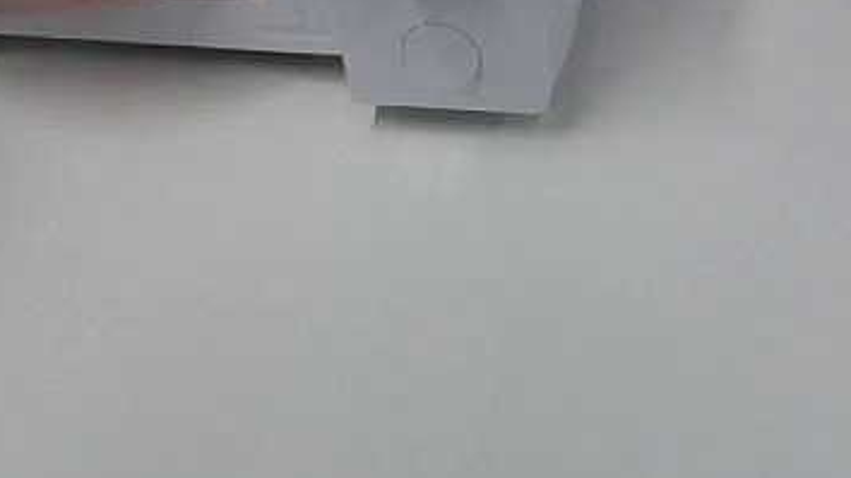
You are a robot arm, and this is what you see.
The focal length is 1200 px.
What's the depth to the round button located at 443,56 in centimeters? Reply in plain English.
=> The round button located at 443,56 sits 52.1 cm from the camera.
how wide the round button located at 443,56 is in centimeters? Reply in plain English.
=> Width-wise, the round button located at 443,56 comes in at 3.4 cm.
